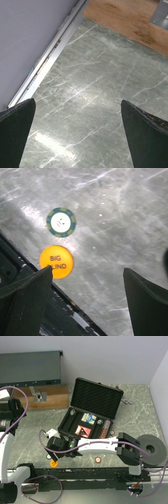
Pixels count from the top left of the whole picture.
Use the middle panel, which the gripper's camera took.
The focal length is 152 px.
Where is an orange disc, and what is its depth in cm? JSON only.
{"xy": [56, 261], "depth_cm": 21.7}
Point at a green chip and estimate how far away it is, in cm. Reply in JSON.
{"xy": [61, 221], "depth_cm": 20.6}
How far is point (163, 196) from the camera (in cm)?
18.8
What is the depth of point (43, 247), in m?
0.219
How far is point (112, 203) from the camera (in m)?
0.196
